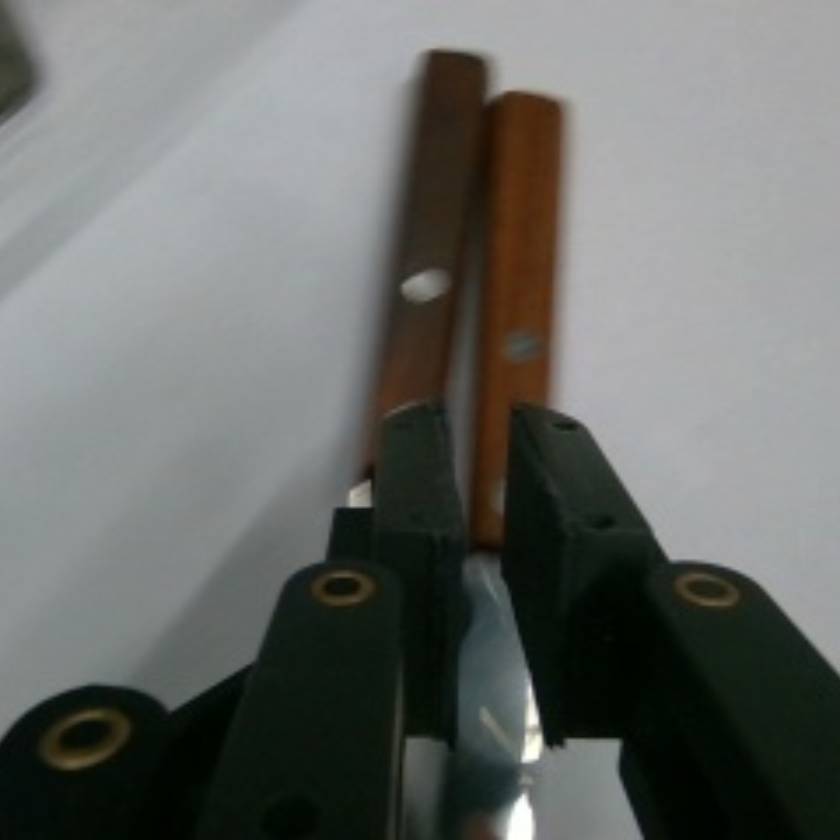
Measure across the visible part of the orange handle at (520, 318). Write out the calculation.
True size ≈ 1.4 cm
Edges: (482, 317), (555, 320)
Apparent size = √((555 - 482)² + (320 - 317)²) = 73 px
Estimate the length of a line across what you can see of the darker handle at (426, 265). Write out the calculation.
True size ≈ 1.3 cm
Edges: (394, 260), (463, 271)
Apparent size = √((463 - 394)² + (271 - 260)²) = 70 px
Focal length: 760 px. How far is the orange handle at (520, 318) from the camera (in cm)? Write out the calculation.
Depth = focal length × true size / apparent size = 760 × 1.4 / 73 = 14.6 cm
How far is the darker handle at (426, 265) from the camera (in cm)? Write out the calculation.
Depth = focal length × true size / apparent size = 760 × 1.3 / 70 = 14.1 cm
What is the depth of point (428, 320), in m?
0.14
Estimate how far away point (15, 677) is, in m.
0.12
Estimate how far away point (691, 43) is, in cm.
18.1
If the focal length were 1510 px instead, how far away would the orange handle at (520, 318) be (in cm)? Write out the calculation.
Depth = focal length × true size / apparent size = 1510 × 1.4 / 73 = 29.0 cm
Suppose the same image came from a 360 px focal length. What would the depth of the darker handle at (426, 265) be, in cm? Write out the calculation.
Depth = focal length × true size / apparent size = 360 × 1.3 / 70 = 6.7 cm
